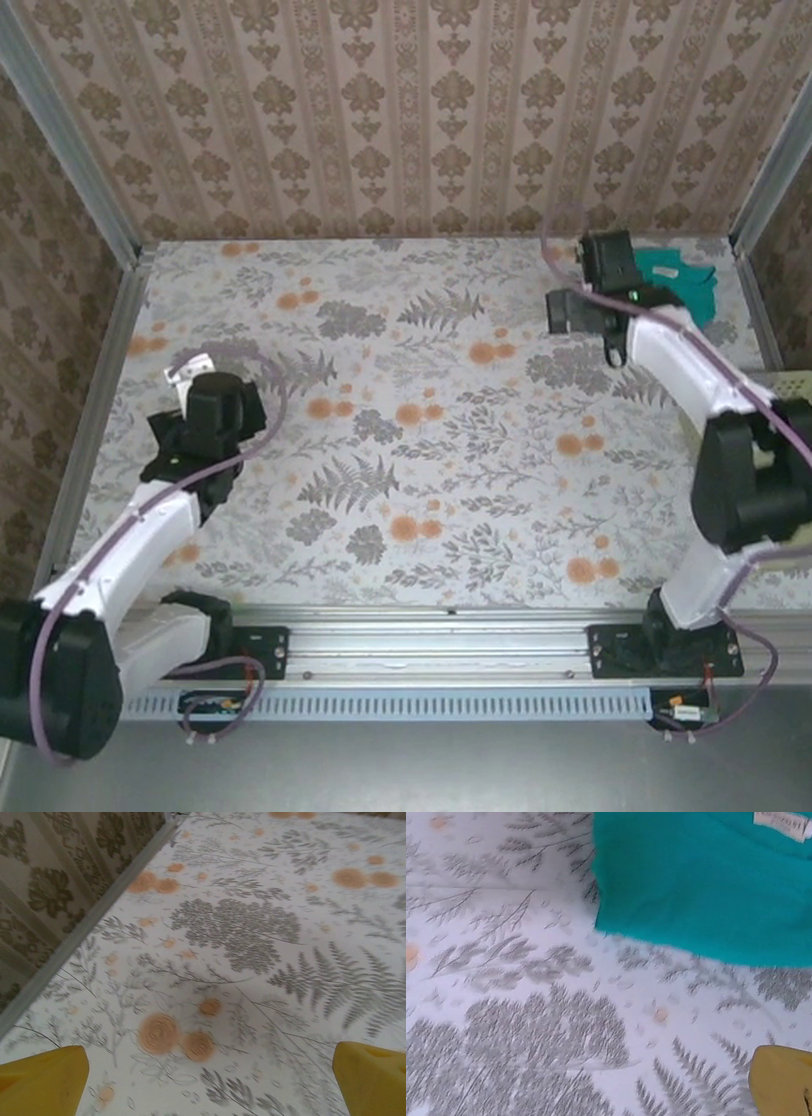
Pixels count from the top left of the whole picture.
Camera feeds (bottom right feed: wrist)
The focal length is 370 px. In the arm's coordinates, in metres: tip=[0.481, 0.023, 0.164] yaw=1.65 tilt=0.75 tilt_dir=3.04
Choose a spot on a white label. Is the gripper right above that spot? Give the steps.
White label: pixel (783, 820)
Going straight down, the gripper lands at: (529, 1051)
Gap right in the image ≈ 0.157 m
Gap up in the image ≈ 0.139 m
Image right, in the arm's axes = (cos(yaw), sin(yaw)) = (cos(1.65), sin(1.65)) = (-0.079, 0.997)
Image up, in the arm's axes = (-sin(yaw), cos(yaw)) = (-0.997, -0.079)
Move = gap right × image right + gap up × image up = 0.157 × (-0.079, 0.997) + 0.139 × (-0.997, -0.079) = (-0.151, 0.146) m
Goal = tip + move = (0.481, 0.023) + (-0.151, 0.146) = (0.330, 0.169) m
Length of the move = √((-0.151)² + 0.146²) = 0.210 m
Lined up (within 0.02 m)? 0.210 ≥ 0.02, so no
